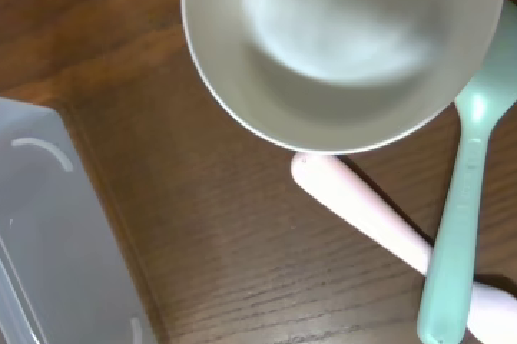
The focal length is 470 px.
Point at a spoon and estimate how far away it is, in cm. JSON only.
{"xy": [496, 86], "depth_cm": 20.1}
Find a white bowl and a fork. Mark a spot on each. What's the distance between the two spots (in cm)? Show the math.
White bowl: at (337, 50), depth ≈ 21.8 cm
Fork: at (506, 326), depth ≈ 21.6 cm
Offset across the image ≈ 15.1 cm
Depth offset = 21.8 - 21.6 = 0.2 cm
Distance = √(offset across the image² + depth offset²) = √(15.1² + 0.2²) = 15.1 cm
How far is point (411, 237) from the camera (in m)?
0.222
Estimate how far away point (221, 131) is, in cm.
23.6
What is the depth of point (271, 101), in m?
0.224
